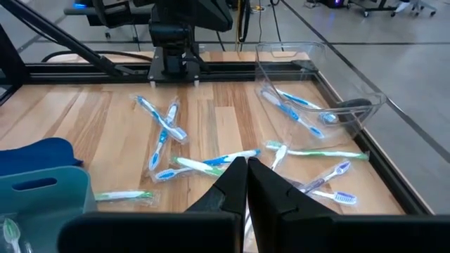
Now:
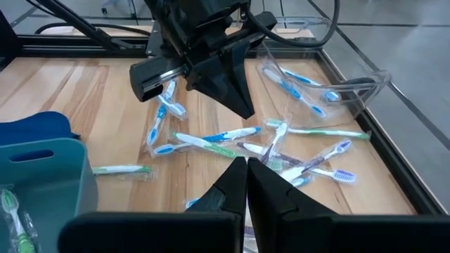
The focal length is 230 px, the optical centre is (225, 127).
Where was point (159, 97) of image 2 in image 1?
[161, 121]
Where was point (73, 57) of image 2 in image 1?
[77, 84]
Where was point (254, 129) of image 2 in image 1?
[254, 152]
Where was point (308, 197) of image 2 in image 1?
on the gripper
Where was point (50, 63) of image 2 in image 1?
[56, 90]
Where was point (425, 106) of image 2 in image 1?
[423, 121]
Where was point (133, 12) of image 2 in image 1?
[135, 36]
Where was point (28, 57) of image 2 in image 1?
[35, 84]
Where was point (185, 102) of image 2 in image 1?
[186, 127]
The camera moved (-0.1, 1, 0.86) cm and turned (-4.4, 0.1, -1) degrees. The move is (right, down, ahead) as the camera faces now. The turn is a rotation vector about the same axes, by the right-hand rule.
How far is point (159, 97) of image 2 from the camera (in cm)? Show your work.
Match in image 1: (161, 121)
Lens distortion: small
With the camera's turn undone = (161, 121) rotated by (4.4, -0.1, 1) degrees = (161, 102)
Shift in y = 102 - 97 = 5 px, too small to triangulate
Depth by eye ~ 43.7 cm
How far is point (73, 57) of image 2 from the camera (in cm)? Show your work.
Match in image 1: (77, 84)
Lens distortion: small
With the camera's turn undone = (77, 84) rotated by (4.4, -0.1, 1) degrees = (75, 63)
Shift in y = 63 - 57 = 6 px, too small to triangulate
Depth by eye ~ 53.0 cm
